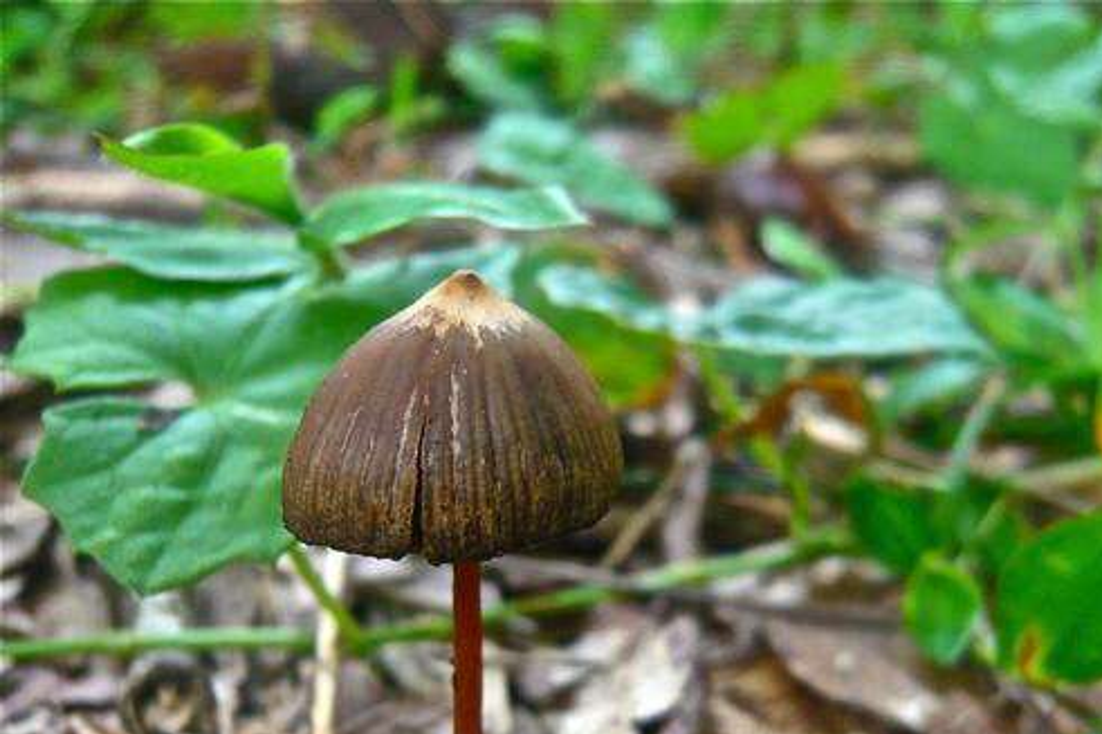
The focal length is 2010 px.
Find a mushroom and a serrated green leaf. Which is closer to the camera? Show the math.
Mushroom: pixel (452, 488), depth ≈ 17.5 cm
Serrated green leaf: pixel (209, 441), depth ≈ 21.0 cm
Compare the depths: 17.5 < 21.0
Closer to the camera: mushroom
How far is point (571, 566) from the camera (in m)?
0.27
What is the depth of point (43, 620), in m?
0.25
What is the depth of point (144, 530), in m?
0.20
